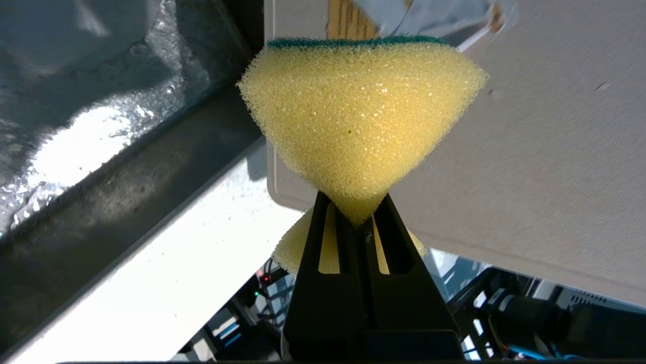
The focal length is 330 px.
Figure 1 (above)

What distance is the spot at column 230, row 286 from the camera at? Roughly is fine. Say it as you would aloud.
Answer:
Thirty-one centimetres.
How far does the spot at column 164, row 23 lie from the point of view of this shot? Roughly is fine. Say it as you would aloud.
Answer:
Forty-three centimetres.
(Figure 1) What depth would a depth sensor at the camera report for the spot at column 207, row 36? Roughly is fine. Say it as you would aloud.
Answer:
Forty-six centimetres.
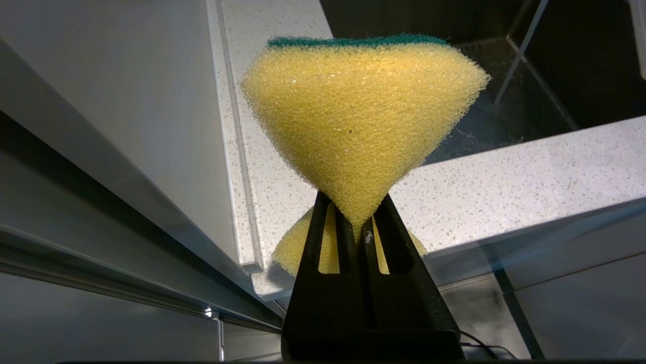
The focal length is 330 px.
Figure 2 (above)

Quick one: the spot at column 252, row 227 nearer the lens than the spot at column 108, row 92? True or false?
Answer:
False.
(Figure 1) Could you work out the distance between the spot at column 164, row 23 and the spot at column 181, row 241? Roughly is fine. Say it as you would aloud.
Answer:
Thirty-two centimetres.
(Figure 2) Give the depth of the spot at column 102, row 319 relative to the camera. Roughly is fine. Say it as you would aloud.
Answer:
Seventeen centimetres.
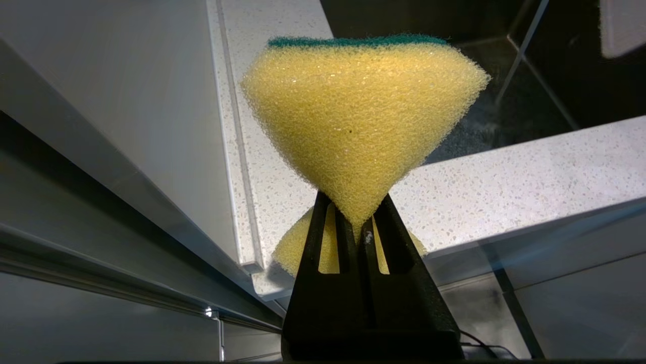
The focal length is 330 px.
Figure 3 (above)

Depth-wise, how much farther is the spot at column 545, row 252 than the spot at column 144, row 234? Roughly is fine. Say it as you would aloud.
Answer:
Sixty-five centimetres.
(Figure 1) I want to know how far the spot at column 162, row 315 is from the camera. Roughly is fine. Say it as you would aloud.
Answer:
Twenty-seven centimetres.
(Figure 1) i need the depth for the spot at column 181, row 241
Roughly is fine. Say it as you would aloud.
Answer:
Twenty-seven centimetres.
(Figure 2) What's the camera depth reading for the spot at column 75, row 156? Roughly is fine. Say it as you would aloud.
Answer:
Twelve centimetres.
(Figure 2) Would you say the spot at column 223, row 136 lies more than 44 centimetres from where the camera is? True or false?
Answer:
False.
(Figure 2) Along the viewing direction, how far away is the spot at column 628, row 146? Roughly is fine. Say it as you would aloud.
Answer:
Forty centimetres.
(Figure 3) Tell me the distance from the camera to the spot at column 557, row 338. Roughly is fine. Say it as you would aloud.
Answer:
Ninety-one centimetres.
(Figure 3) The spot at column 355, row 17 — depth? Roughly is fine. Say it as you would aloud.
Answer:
Sixty-eight centimetres.
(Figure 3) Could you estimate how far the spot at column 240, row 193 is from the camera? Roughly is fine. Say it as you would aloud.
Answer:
Thirty-three centimetres.
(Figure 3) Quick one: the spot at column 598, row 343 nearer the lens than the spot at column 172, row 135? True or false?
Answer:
False.
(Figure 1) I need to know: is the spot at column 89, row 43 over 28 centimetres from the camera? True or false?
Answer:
True.
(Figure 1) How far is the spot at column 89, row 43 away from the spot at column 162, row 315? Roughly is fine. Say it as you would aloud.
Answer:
Thirty-three centimetres.
